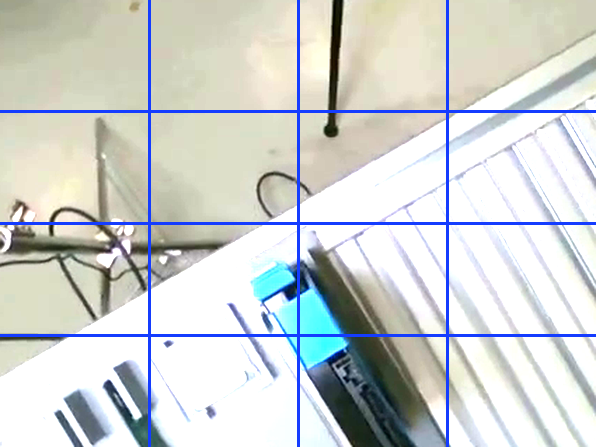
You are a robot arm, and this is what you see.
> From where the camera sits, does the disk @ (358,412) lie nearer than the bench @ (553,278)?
Yep.
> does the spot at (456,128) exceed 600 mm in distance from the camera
Nope.
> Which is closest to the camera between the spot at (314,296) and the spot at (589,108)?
The spot at (314,296).
